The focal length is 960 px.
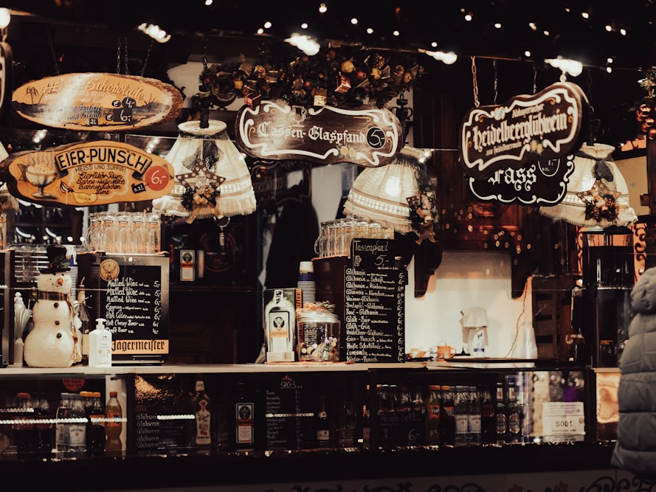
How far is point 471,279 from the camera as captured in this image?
8.67m

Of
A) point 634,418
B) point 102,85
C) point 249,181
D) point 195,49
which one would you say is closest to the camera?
point 634,418

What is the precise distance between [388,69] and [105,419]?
267cm

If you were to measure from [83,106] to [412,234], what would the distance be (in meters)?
3.65

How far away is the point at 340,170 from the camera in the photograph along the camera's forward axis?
8.76 m

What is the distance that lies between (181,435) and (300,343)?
948 mm

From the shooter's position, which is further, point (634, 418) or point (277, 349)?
point (277, 349)

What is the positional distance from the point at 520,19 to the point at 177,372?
8.79ft

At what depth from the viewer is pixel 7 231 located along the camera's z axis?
798 centimetres

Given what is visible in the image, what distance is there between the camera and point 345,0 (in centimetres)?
455

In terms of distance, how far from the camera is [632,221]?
6.86 m

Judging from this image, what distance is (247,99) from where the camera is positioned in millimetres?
5729

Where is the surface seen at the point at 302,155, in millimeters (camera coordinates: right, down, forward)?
(-151, -531, 5636)

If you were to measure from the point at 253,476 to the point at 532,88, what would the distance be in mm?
4459

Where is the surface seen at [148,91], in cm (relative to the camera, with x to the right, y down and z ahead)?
(-97, -84, 522)

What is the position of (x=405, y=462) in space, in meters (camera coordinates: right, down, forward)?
(0.46, 1.28, 5.70)

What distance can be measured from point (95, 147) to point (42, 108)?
0.36m

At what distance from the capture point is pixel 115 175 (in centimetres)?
534

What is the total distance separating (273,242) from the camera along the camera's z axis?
9.14 meters

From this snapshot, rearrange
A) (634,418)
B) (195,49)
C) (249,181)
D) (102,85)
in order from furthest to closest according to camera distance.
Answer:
(195,49), (249,181), (102,85), (634,418)

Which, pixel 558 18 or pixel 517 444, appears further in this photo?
pixel 517 444

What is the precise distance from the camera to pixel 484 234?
27.4 ft
